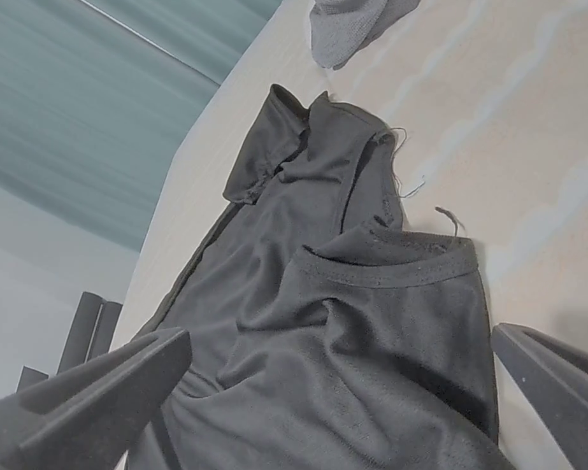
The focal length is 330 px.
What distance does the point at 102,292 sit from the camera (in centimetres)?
230.6

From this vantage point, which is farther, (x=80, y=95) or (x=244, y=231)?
(x=80, y=95)

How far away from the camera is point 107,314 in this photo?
2.251 meters

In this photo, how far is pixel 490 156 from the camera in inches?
5.96

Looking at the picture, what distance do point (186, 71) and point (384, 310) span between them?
5.652 feet

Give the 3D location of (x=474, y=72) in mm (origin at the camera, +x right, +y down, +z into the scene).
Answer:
(115, -101, 175)

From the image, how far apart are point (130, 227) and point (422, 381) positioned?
2.622m

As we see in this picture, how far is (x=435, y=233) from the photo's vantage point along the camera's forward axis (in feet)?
0.553

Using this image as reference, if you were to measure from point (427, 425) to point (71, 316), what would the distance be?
2788mm

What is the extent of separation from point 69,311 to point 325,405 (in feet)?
8.971

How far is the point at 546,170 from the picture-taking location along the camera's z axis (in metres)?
0.123

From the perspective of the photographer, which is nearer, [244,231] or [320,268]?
[320,268]

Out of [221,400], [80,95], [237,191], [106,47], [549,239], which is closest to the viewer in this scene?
[549,239]

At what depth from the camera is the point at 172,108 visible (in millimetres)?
1695

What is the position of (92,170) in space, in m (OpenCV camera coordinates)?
(-1.337, -0.372, 1.996)

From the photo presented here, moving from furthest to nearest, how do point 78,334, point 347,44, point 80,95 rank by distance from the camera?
point 78,334
point 80,95
point 347,44

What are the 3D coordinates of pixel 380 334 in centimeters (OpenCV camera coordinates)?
(4.4, 5.2, 16.7)

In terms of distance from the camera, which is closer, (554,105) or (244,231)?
(554,105)

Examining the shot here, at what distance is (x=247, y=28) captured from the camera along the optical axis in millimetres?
1377

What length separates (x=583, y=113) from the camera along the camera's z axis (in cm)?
11.0

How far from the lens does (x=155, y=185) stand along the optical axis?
6.938ft

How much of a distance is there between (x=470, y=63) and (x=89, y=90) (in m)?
1.994

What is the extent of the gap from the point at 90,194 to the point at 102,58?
103.4 centimetres
